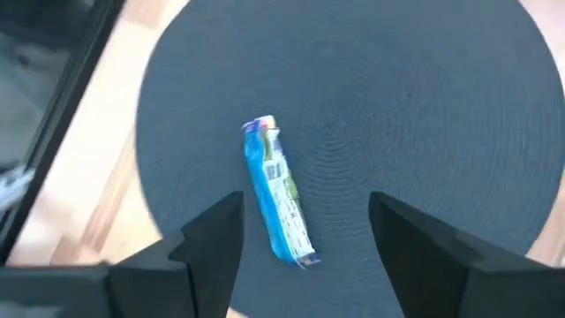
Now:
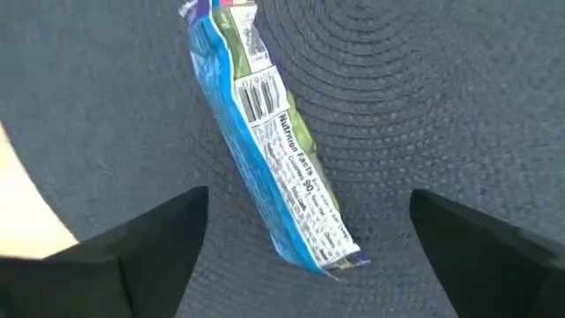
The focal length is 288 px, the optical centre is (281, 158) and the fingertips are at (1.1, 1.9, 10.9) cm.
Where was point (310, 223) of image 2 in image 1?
[291, 233]
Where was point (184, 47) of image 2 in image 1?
[241, 141]
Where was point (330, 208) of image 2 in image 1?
[302, 228]
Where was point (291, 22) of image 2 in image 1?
[294, 137]
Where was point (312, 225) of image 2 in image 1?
[291, 234]
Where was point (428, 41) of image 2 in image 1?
[358, 153]
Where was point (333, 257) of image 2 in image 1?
[300, 253]
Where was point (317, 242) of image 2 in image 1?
[293, 244]
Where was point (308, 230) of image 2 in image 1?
[289, 237]
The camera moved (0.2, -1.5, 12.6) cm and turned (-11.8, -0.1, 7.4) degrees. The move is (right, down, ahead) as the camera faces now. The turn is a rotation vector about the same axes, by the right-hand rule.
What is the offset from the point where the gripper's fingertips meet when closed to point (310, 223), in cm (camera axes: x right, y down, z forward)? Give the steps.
Match in image 1: (291, 233)
Lens distortion: small
With the camera's turn undone = (291, 233) rotated by (11.8, 0.1, -7.4) degrees = (297, 170)
Parallax in y = 170 − 223 = -53 px
Pixels from centre = 170 − 158 = 12 px
Depth = (focal length × move down − pixels from centre × move ahead) ÷ parallax = (288 × (-1.5) − 12 × 12.6) ÷ (-53) = (-432 − 151.2) ÷ (-53) = -583.2 ÷ (-53) = 11.0 cm
Right of the camera = (x − centre x) × depth ÷ focal length = (310 − 281) × 11.0 ÷ 288 = 1.1 cm
Down from the camera = (y − centre y) × depth ÷ focal length = (223 − 158) × 11.0 ÷ 288 = 2.5 cm
From the fingertips = (right, down, depth) − fingertips = (1.1, 2.5, 11.0) − (1.1, 1.9, 10.9) = (0.0, 0.6, 0.1) cm
Would closing now pinch that exact spot? yes
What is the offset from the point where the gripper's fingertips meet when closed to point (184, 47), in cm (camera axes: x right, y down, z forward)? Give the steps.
Match in image 1: (241, 141)
Lens distortion: small
With the camera's turn undone = (241, 141) rotated by (11.8, 0.1, -7.4) degrees = (234, 86)
Parallax in x = 234 − 184 = 50 px
Pixels from centre = 234 − 281 = -47 px
Depth = (focal length × move right − pixels from centre × move ahead) ÷ parallax = (288 × 0.2 − (-47) × 12.6) ÷ 50 = (57.6 − (-592.2)) ÷ 50 = 649.8 ÷ 50 = 13.0 cm
Right of the camera = (x − centre x) × depth ÷ focal length = (184 − 281) × 13.0 ÷ 288 = -4.4 cm
Down from the camera = (y − centre y) × depth ÷ focal length = (47 − 158) × 13.0 ÷ 288 = -5.0 cm
From the fingertips = (right, down, depth) − fingertips = (-4.4, -5.0, 13.0) − (1.1, 1.9, 10.9) = (-5.5, -6.9, 2.1) cm
Would closing now pinch that exact spot? no
